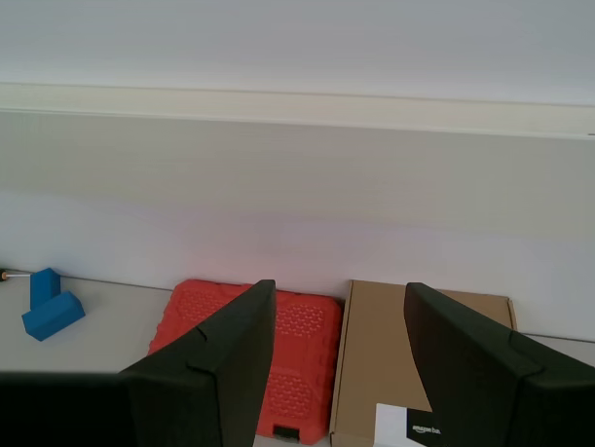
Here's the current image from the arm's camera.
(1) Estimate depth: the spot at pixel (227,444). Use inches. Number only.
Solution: 2.5
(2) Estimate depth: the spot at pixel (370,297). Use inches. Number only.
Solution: 17.0
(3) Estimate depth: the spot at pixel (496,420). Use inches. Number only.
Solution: 2.4
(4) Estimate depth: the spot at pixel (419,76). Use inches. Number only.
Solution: 12.0
